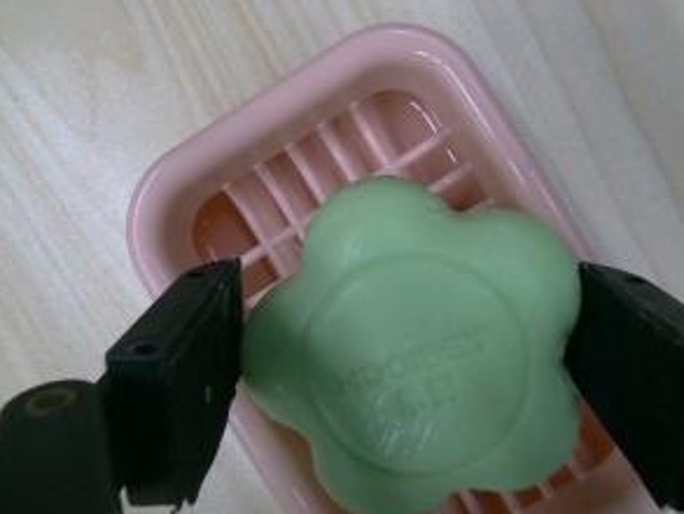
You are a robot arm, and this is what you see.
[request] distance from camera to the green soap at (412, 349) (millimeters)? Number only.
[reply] 73
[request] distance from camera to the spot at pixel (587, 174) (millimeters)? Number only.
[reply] 134
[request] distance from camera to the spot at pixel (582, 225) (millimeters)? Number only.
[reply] 134
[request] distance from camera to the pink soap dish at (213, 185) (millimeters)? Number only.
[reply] 116
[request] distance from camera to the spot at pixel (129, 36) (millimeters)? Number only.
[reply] 142
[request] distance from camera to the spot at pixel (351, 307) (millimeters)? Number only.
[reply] 74
